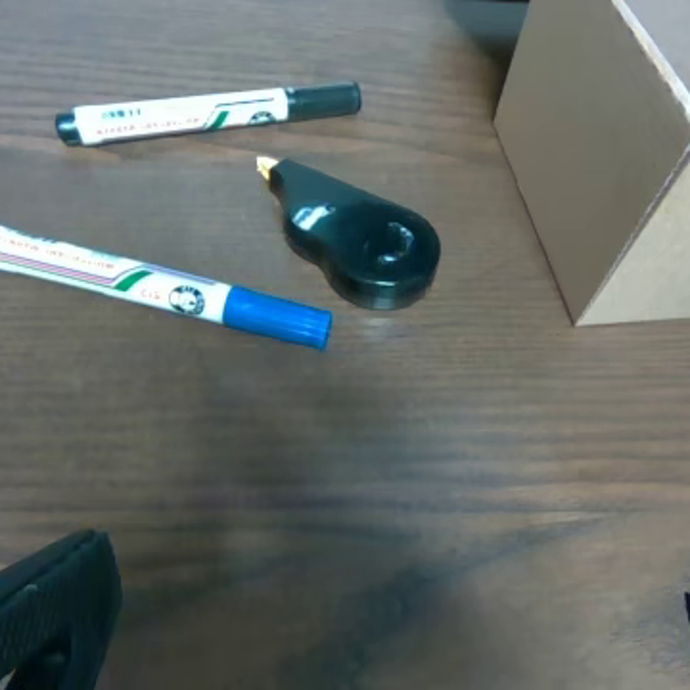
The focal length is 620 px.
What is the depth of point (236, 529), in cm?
19.7
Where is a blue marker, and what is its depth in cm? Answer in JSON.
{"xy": [39, 257], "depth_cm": 22.5}
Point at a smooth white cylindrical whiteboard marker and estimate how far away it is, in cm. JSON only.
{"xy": [94, 125], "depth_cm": 26.8}
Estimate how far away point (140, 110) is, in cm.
27.7
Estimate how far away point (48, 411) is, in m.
0.209
